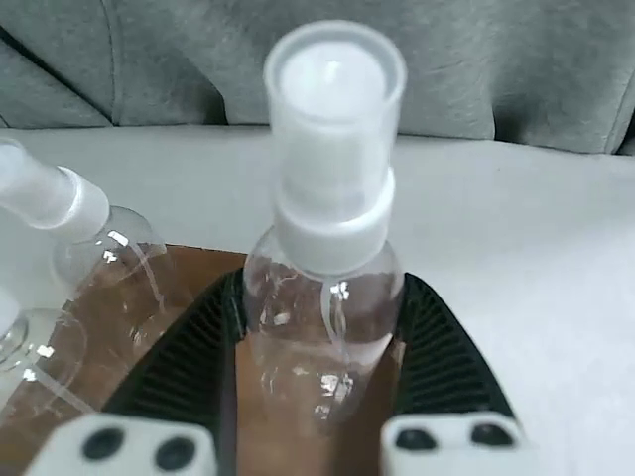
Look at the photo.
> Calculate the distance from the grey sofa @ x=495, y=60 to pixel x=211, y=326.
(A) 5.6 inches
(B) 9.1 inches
B
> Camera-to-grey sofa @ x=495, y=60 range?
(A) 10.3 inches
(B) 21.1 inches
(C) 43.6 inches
A
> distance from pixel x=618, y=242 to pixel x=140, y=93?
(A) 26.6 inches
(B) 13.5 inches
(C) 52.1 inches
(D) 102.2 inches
B
